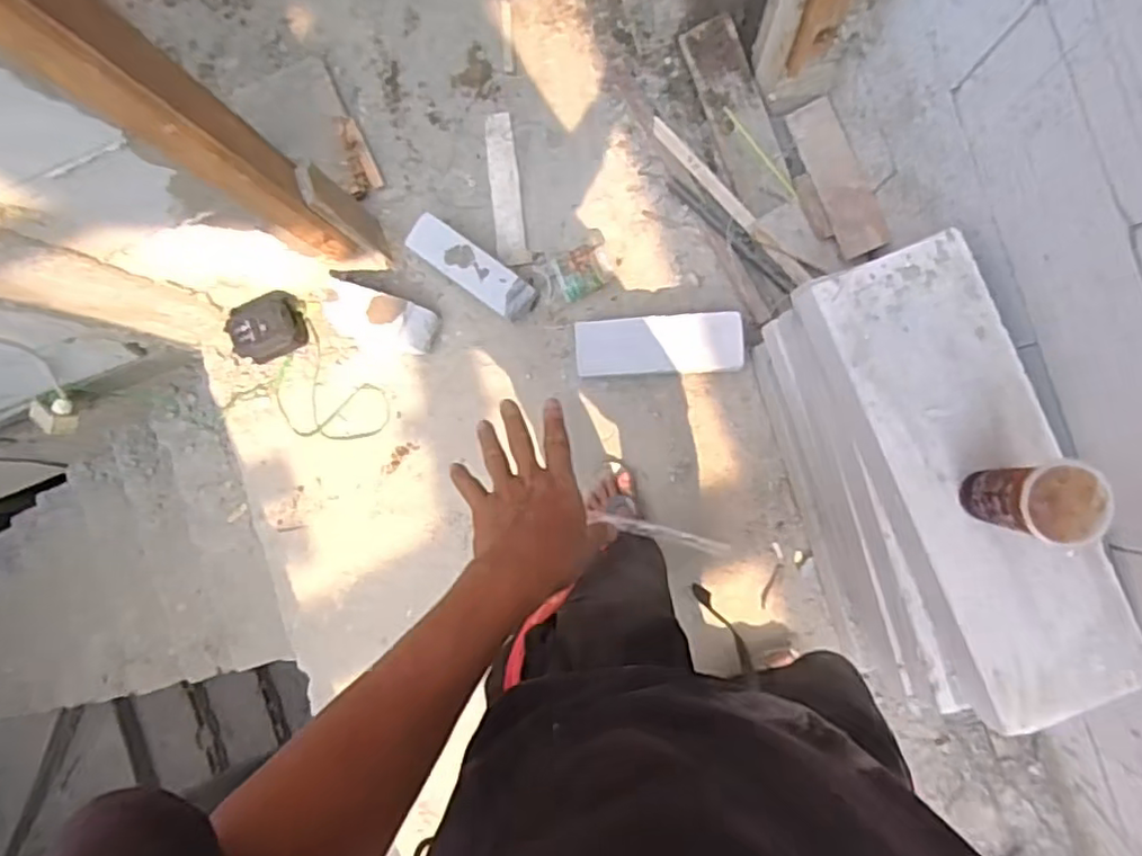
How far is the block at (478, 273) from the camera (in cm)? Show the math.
Edge pixels: (412, 227), (530, 310)
Physical span ≈ 26.8 cm
Span in the image = sqrt((530 - 412)^2 + (310 - 227)^2) = 144 px
Focal length ≈ 700 px
Distance = focal length * physical span / span in the image = 700 * 26.8 / 144 = 130.3 cm
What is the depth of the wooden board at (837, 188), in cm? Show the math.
Edge pixels: (807, 103), (869, 252)
Physical span ≈ 28.5 cm
Span in the image = sqrt((869 - 807)^2 + (252 - 103)^2) = 161 px
Distance = focal length * physical span / span in the image = 700 * 28.5 / 161 = 123.9 cm
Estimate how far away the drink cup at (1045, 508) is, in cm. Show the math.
Edge pixels: (959, 503), (1113, 503)
Physical span ≈ 17.0 cm
Span in the image = 1113 - 959 = 154 px
Distance = focal length * physical span / span in the image = 700 * 17.0 / 154 = 77.3 cm
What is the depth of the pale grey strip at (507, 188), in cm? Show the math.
Edge pixels: (493, 113), (515, 265)
Physical span ≈ 30.1 cm
Span in the image = sqrt((515 - 493)^2 + (265 - 113)^2) = 154 px
Distance = focal length * physical span / span in the image = 700 * 30.1 / 154 = 136.8 cm
